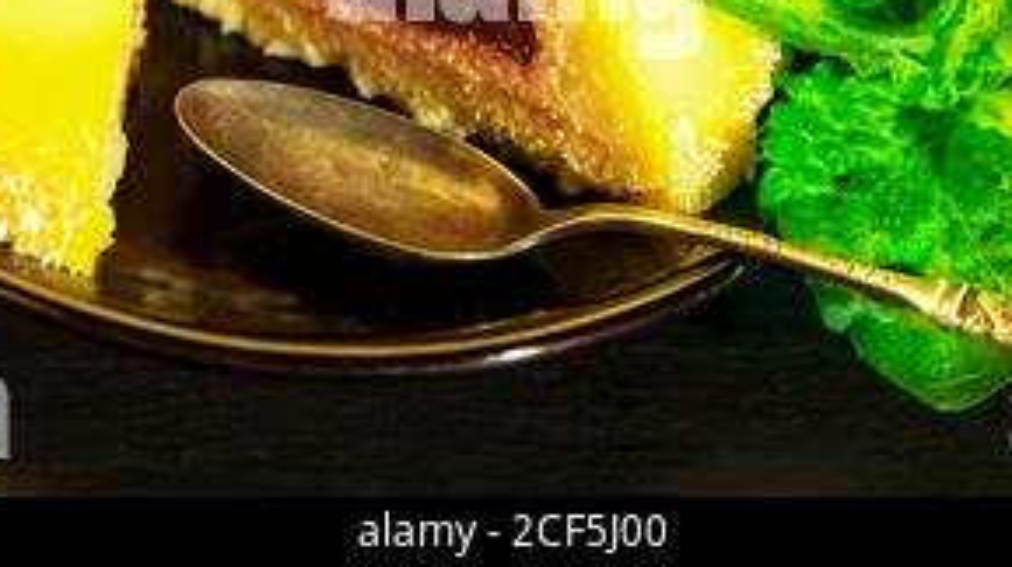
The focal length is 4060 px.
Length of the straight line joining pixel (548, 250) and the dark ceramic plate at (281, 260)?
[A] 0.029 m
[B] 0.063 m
A
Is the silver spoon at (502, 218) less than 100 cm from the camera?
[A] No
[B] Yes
B
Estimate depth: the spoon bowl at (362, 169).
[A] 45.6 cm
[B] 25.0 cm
A
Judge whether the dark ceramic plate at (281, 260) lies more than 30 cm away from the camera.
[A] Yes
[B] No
A
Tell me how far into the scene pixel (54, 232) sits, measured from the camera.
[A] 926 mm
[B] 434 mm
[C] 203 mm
B
